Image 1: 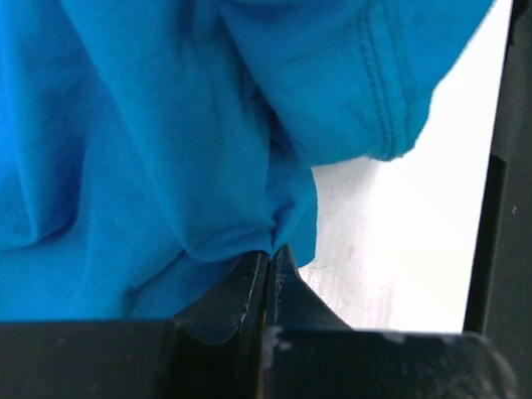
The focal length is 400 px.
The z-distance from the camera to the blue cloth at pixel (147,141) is 11 cm.
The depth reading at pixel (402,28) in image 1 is 10 cm.
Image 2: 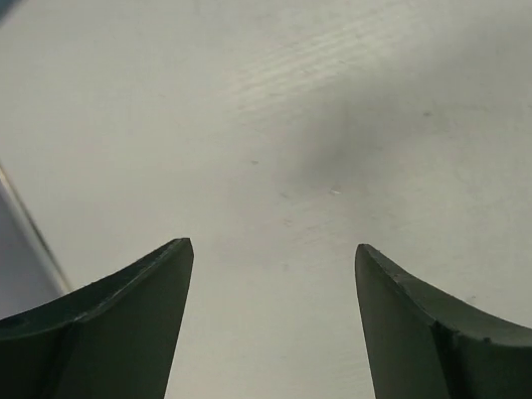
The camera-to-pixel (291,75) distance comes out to 24 cm.
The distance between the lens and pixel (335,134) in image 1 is 11 cm.
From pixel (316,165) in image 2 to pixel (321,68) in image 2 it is 6 cm.
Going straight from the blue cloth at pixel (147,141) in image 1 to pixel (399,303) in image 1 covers 12 cm.
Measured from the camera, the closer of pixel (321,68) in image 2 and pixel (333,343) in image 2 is pixel (321,68) in image 2.
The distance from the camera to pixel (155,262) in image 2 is 12 cm.
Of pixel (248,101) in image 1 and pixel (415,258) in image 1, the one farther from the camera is pixel (415,258) in image 1.
